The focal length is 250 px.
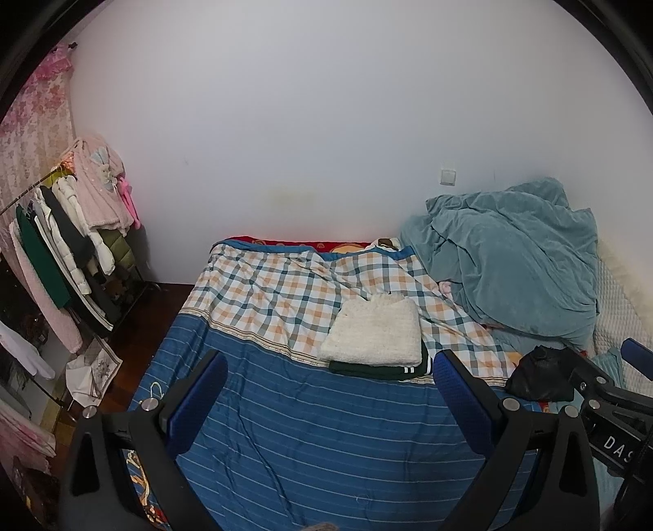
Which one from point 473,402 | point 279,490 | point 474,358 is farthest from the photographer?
point 474,358

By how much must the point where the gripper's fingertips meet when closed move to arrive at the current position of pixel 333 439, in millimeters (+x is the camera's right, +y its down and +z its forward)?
(25, 373, 417)

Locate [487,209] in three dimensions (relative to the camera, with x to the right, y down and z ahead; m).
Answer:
(0.645, -0.274, 0.812)

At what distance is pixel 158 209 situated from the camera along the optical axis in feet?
4.45

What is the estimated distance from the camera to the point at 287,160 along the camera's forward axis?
104.2 centimetres

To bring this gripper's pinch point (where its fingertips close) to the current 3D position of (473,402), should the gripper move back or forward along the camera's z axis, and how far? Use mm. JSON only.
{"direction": "back", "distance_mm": 57}

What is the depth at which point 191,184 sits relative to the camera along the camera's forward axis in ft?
3.94

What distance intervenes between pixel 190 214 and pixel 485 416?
1.60m

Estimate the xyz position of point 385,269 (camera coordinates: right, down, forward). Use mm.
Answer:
(245, -38, 970)

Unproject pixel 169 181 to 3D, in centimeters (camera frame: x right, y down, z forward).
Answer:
(-90.7, -57.2, 120.6)

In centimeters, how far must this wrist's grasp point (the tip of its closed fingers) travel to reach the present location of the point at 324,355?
58.4

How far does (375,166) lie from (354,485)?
1.12m

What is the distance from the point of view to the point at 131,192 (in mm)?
1289

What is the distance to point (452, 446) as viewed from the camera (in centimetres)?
48.5

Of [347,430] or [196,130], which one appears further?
[196,130]

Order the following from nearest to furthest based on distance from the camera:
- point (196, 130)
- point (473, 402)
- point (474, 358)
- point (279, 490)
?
point (473, 402), point (279, 490), point (474, 358), point (196, 130)

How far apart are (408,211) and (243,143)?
2.731ft

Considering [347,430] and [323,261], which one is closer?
[347,430]

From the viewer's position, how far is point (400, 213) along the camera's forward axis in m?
1.10

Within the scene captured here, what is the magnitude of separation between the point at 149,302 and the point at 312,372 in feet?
5.84

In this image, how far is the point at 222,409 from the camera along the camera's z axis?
0.62m

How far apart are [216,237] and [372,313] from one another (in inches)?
43.93

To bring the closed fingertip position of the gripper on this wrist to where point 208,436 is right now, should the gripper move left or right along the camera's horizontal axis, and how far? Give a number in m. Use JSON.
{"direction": "left", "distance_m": 0.316}

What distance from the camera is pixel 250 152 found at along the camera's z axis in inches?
40.75

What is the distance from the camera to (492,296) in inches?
26.73

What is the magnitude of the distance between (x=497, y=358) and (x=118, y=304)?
244.0cm

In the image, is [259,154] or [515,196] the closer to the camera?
[515,196]
